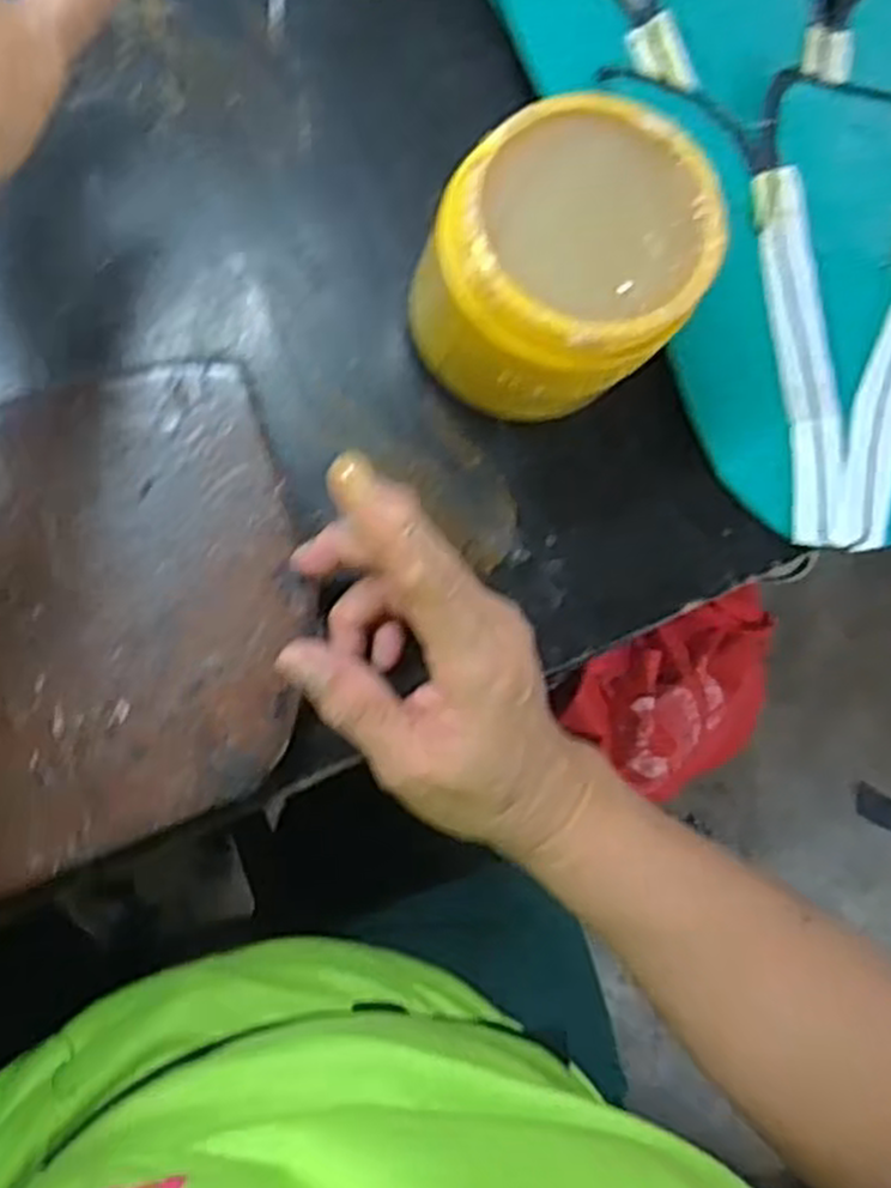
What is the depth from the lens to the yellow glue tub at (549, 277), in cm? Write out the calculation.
Edges: (567, 92), (567, 415)
True span across the line of sight ≈ 11.9 cm
Span in pixels = 415 - 92 = 323 px
Focal length ≈ 940 px
Depth = focal length × true span / span in pixels = 940 × 11.9 / 323 = 34.6 cm
